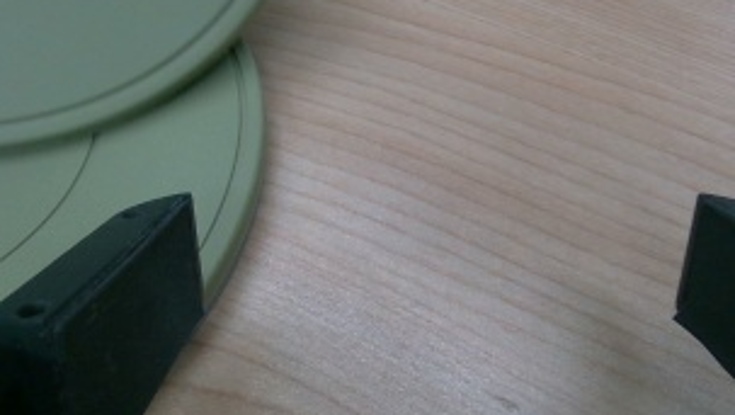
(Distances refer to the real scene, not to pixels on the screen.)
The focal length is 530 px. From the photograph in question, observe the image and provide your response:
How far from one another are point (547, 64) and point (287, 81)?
7.4cm

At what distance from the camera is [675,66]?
14.5cm

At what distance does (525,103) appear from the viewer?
0.459 feet

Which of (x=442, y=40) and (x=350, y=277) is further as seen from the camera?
(x=442, y=40)

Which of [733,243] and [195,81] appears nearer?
[733,243]

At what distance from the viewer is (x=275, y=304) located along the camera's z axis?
4.55 inches

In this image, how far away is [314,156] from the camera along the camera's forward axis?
133 mm

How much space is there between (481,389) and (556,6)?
0.12m

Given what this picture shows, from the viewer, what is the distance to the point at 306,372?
109mm

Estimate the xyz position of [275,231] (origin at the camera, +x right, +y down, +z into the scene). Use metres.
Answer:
(-0.021, 0.005, 0.124)

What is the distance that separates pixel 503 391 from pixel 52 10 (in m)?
0.14

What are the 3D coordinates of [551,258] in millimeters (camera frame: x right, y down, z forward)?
(42, 12, 118)

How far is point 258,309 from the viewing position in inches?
4.54

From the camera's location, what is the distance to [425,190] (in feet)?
0.42

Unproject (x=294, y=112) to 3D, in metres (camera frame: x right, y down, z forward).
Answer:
(-0.019, -0.025, 0.140)

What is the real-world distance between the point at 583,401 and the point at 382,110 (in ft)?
0.27

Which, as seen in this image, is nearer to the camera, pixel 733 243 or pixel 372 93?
pixel 733 243

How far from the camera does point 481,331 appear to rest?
111 millimetres

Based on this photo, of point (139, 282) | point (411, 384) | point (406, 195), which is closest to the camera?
point (139, 282)

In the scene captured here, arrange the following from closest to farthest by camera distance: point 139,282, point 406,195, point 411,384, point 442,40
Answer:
point 139,282 < point 411,384 < point 406,195 < point 442,40

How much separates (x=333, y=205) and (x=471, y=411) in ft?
0.18

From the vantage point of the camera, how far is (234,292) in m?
0.12

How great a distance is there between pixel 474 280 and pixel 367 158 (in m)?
0.04
